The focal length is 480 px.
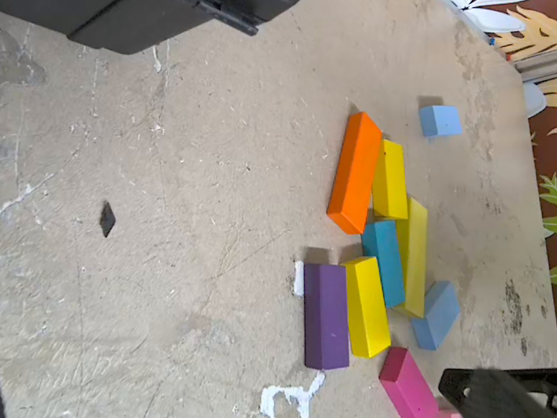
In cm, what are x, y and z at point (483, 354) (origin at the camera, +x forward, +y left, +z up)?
(54.2, -20.6, -13.3)

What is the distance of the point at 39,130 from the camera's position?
0.211 meters

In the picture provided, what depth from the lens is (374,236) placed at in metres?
0.388

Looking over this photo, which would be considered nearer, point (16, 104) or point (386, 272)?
point (16, 104)

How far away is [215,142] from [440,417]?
0.295 metres

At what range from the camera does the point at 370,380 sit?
0.387 metres

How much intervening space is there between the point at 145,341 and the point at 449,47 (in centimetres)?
49.6

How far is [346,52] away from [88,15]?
26.2 cm

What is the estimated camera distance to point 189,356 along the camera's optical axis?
0.265m

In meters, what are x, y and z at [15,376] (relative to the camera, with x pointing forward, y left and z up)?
(0.201, 0.107, -0.062)

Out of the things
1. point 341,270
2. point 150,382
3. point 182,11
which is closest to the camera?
point 182,11

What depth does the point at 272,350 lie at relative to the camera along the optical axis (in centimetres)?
31.2

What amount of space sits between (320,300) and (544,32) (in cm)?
64.8

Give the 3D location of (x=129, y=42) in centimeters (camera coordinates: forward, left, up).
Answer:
(22.4, 7.4, 7.6)

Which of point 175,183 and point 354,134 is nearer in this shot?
point 175,183

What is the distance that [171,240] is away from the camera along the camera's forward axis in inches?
10.28

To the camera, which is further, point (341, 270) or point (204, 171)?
point (341, 270)

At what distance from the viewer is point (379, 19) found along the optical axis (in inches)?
18.17

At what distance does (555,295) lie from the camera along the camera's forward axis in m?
0.806

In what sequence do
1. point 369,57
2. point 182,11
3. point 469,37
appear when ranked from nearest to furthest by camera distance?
point 182,11, point 369,57, point 469,37

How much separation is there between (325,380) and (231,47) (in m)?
0.216

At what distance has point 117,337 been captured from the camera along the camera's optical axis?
235 mm

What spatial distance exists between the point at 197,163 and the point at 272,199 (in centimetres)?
6.5
